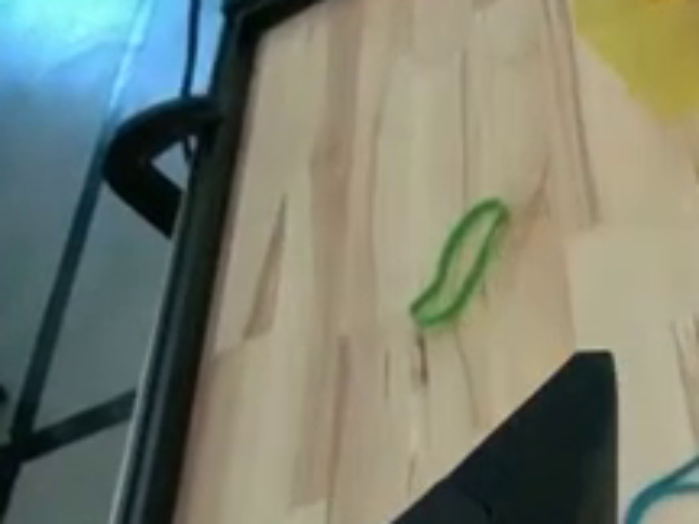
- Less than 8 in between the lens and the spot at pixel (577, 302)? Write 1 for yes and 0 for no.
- 0
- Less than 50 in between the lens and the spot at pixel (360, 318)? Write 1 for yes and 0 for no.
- 1
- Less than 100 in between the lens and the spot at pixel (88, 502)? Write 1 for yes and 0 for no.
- 1
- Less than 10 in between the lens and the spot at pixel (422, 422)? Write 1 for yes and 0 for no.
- 0
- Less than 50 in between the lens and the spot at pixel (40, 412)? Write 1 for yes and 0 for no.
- 0
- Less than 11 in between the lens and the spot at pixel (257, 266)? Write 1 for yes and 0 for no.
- 0
